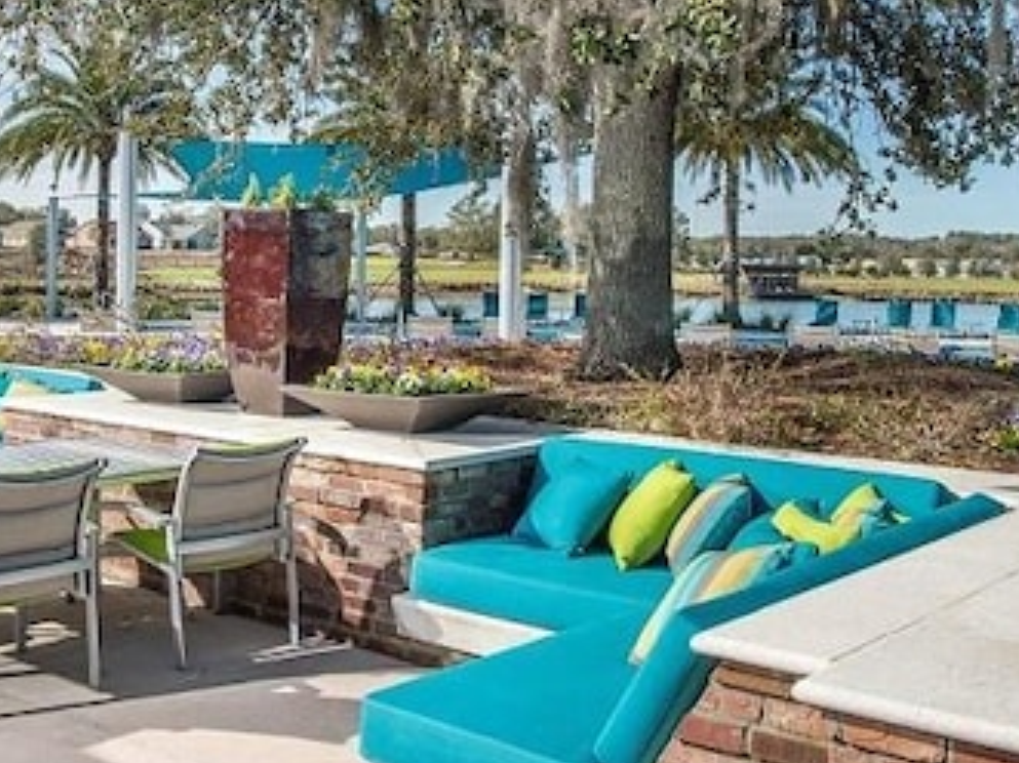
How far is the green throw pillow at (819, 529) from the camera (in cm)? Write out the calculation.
Edges: (772, 522), (864, 530)
True size: about 25.5 cm
Size in the image = sqrt((864 - 772)^2 + (530 - 522)^2) = 92 px
Focal length: about 1430 px
Distance from the camera = focal length * true size / size in the image = 1430 * 25.5 / 92 = 396.4 cm
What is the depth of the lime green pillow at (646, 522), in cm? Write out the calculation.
Edges: (679, 463), (617, 568)
True size: about 38.1 cm
Size in the image = sqrt((679 - 617)^2 + (568 - 463)^2) = 122 px
Distance from the camera = focal length * true size / size in the image = 1430 * 38.1 / 122 = 446.6 cm
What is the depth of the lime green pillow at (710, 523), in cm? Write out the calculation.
Edges: (746, 479), (669, 570)
True size: about 36.1 cm
Size in the image = sqrt((746 - 669)^2 + (570 - 479)^2) = 119 px
Distance from the camera = focal length * true size / size in the image = 1430 * 36.1 / 119 = 433.8 cm
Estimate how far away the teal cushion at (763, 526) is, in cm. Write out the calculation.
Edges: (728, 547), (789, 539)
True size: about 18.1 cm
Size in the image = sqrt((789 - 728)^2 + (547 - 539)^2) = 62 px
Distance from the camera = focal length * true size / size in the image = 1430 * 18.1 / 62 = 417.5 cm
